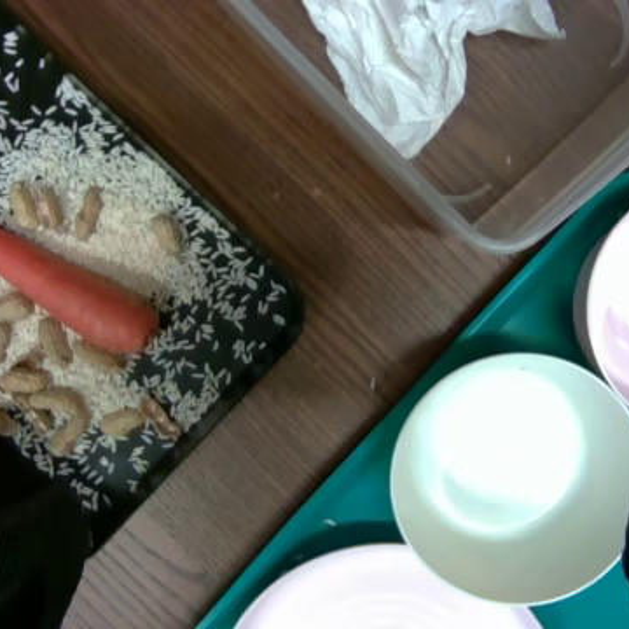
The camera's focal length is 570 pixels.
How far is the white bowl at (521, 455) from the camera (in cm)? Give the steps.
Actual span ≈ 11.7 cm
Edge pixels: (469, 593), (565, 362)
Span in the image = √((565 - 469)² + (593 - 362)²) = 250 px
Distance from the camera = focal length · actual span / span in the image = 570 · 11.7 / 250 = 26.7 cm
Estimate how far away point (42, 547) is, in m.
0.082
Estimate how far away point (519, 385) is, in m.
0.290
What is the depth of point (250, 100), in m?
0.296
